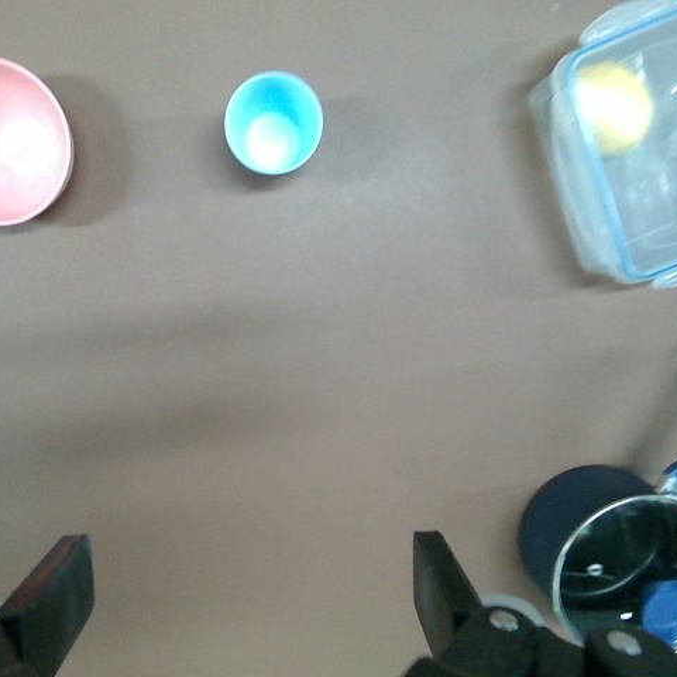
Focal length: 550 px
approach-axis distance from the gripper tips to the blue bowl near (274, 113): 14.2 inches
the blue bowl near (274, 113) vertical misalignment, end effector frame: 8.9 inches up
